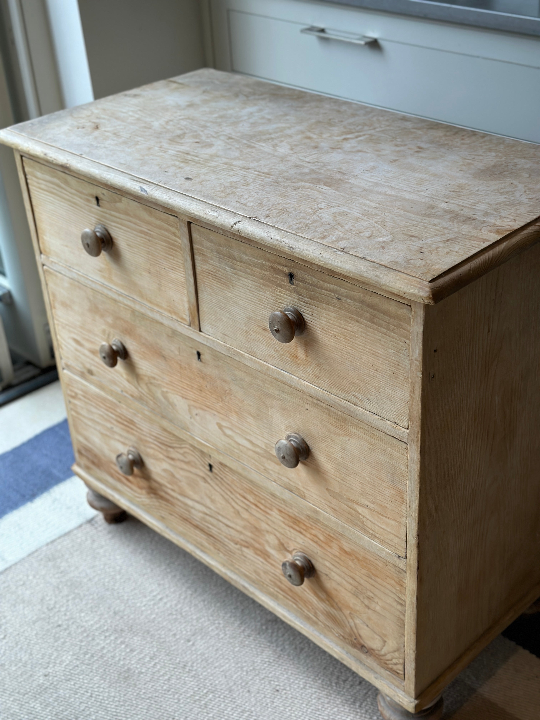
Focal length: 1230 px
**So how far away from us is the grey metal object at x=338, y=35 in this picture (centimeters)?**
267 centimetres

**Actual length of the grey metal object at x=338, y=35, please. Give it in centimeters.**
16 centimetres

